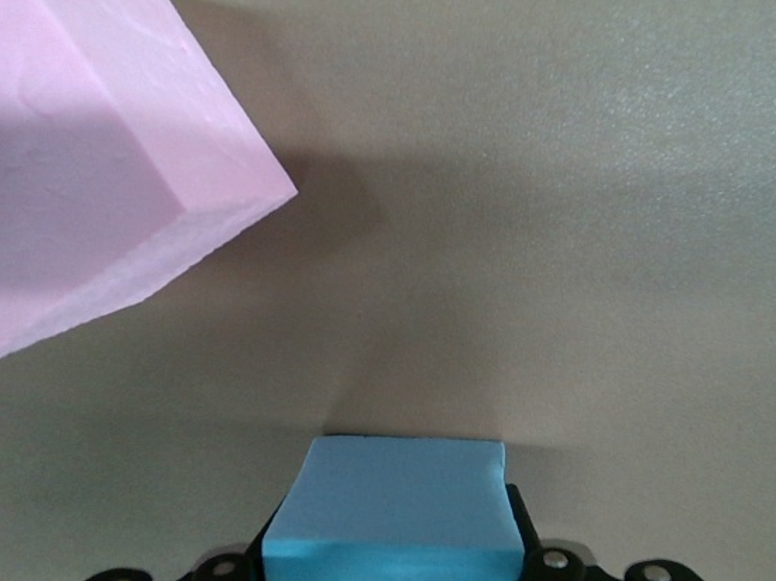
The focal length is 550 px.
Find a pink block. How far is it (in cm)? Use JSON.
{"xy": [127, 164], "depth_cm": 9.4}
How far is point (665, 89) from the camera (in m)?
0.139
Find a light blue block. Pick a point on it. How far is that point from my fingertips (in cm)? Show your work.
Where the fingertips would meet: pixel (403, 509), depth ~ 16.4 cm
Light blue block: pixel (394, 549), depth ~ 11.5 cm
Forward = object depth - fingertip depth = 11.5 - 16.4 = -4.9 cm
Right of the fingertips ~ 0.1 cm
Down from the fingertips ~ -0.9 cm
Straight-line distance = sqrt(forward**2 + right**2 + down**2) = sqrt((-4.9)**2 + 0.1**2 + (-0.9)**2) = 5.0 cm
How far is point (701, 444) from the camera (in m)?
0.163
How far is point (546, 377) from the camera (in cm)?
16.1
